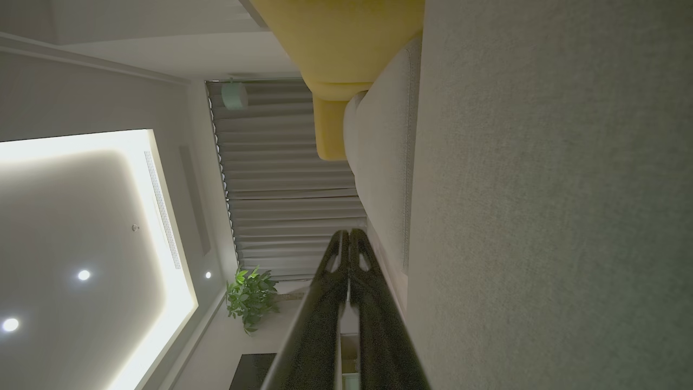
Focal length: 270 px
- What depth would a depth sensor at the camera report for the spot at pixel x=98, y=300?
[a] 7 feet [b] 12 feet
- [a] 7 feet
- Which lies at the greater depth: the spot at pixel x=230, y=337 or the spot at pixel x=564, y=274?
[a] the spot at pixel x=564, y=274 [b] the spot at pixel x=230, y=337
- [b] the spot at pixel x=230, y=337
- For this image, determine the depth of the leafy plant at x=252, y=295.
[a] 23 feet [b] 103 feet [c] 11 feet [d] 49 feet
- [c] 11 feet
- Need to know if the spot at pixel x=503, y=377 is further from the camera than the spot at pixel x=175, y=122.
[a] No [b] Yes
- [a] No
